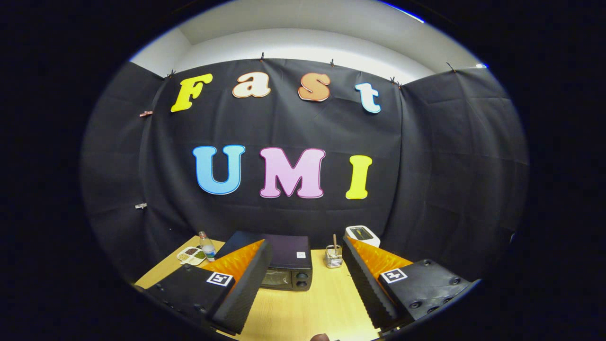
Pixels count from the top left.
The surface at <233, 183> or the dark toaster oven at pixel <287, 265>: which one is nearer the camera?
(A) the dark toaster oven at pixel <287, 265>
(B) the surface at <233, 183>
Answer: (A) the dark toaster oven at pixel <287, 265>
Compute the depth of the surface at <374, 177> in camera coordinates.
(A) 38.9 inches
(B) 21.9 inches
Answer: (A) 38.9 inches
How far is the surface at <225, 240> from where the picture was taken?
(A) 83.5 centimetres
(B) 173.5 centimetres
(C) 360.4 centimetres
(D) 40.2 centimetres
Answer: (A) 83.5 centimetres
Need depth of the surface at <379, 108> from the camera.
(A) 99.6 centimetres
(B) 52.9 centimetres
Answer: (A) 99.6 centimetres
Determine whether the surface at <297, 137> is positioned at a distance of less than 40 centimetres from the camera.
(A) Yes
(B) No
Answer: (B) No
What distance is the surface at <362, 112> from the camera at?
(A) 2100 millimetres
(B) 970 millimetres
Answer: (B) 970 millimetres
